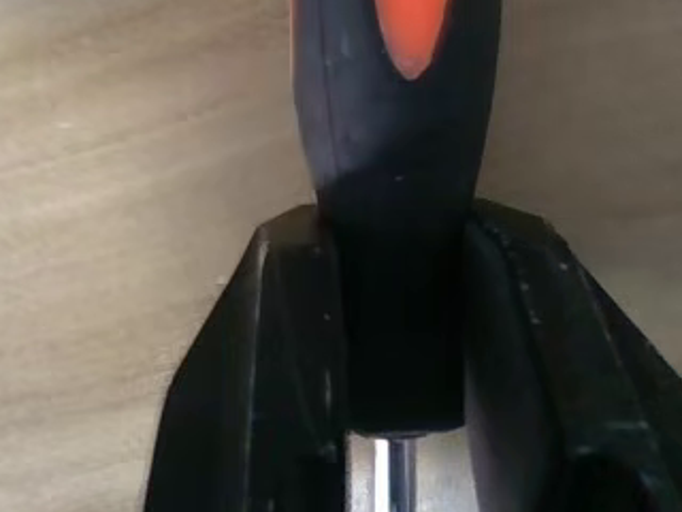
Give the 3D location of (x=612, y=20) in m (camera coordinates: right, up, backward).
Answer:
(0.034, 0.030, -0.104)

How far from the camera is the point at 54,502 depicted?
0.12 metres

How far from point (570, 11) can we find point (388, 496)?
0.207 feet

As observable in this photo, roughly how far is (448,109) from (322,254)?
2.0 cm

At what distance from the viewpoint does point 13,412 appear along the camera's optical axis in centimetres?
12.4

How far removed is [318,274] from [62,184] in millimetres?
55

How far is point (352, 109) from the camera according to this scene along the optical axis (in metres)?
0.09

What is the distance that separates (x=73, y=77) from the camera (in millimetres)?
117

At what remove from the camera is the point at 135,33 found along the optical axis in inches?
4.53

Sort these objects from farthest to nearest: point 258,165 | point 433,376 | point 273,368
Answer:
point 258,165 > point 433,376 > point 273,368

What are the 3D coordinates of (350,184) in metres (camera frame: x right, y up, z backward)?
(0.001, 0.007, -0.087)

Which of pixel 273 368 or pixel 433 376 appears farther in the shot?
pixel 433 376

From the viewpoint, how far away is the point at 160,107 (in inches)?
4.55

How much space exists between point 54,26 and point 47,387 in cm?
5.2

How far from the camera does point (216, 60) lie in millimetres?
114

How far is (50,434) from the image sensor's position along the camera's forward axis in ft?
0.41

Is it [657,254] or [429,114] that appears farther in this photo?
[657,254]

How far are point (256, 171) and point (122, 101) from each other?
0.071 feet

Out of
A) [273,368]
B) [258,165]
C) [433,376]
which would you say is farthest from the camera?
[258,165]

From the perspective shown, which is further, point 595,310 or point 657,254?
point 657,254

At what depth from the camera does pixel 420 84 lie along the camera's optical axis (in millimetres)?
85

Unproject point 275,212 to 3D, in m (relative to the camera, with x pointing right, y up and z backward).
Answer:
(-0.009, 0.006, -0.115)

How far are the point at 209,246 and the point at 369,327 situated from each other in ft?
0.12
